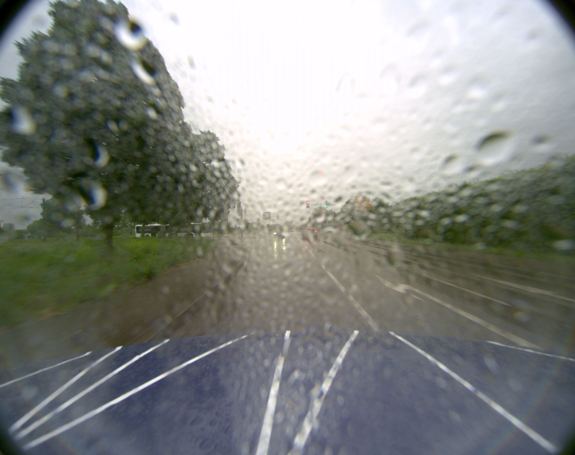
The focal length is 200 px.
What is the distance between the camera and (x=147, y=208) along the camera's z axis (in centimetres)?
647

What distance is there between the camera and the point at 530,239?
8.94 metres

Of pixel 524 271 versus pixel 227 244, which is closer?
pixel 524 271

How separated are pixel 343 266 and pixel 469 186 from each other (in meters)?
10.8

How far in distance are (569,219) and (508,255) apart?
222 centimetres

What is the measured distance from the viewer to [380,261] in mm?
9574

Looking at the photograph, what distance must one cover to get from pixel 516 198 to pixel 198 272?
14.1 metres

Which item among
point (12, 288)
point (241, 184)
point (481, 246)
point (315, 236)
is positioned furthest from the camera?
point (315, 236)

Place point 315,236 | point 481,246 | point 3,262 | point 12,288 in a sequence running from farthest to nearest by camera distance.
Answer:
point 315,236
point 481,246
point 3,262
point 12,288

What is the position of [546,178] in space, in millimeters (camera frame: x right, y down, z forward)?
(10478, -2079, 8204)

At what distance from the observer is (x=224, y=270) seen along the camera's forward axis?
7.37m

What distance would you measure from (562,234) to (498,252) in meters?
2.08

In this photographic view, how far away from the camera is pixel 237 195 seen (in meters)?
17.5

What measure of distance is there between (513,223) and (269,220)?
57.4m

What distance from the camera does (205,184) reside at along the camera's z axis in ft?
52.2

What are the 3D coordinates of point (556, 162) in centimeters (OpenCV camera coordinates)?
(1173, -295, 883)

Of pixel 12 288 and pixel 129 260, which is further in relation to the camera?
pixel 129 260

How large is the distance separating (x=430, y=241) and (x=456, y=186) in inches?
172

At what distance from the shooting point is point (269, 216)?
212 feet

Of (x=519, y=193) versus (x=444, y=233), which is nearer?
(x=519, y=193)

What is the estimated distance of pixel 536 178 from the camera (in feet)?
28.4

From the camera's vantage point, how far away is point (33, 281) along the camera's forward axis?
16.5ft

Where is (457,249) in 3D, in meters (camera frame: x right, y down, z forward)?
(9.70, 1.12, 11.62)
